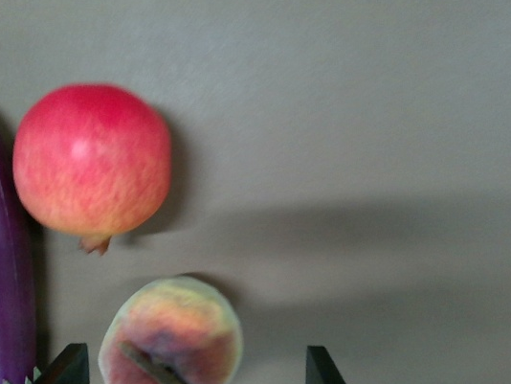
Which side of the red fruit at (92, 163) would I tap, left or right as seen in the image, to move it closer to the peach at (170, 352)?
left
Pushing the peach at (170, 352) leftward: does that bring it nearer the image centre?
no
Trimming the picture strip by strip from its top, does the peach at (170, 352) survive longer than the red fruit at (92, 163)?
yes
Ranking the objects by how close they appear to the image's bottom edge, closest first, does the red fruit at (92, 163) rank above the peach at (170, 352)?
no
